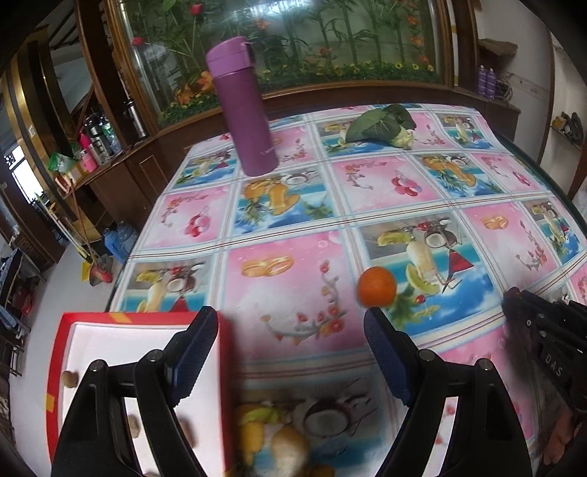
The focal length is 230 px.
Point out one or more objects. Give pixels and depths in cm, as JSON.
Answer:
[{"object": "orange", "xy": [377, 286], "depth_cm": 16.2}, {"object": "tall purple flask", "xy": [243, 106], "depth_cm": 27.2}, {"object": "leafy green vegetable", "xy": [382, 127], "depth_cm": 33.4}]

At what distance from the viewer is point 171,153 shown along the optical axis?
1.157 m

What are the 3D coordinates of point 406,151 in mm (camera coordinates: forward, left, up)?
(336, -203, 170)

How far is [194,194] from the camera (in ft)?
1.169

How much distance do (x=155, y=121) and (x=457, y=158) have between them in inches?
57.01

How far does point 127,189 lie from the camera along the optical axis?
112.5 centimetres

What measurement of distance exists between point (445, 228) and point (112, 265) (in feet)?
7.174

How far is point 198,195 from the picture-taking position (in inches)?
13.93

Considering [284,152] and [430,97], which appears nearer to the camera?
[284,152]

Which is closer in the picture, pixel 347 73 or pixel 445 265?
pixel 445 265

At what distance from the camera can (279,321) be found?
0.189m

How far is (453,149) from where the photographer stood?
0.324 meters

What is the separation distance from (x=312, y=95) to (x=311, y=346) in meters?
1.175

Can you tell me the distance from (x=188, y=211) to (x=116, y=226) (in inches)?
60.32

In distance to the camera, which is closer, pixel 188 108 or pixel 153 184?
pixel 188 108

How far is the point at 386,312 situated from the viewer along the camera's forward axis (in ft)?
0.569

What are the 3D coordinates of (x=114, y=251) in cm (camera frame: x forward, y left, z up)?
(126.7, 127.0, -2.4)

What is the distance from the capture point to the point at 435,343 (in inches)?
5.67
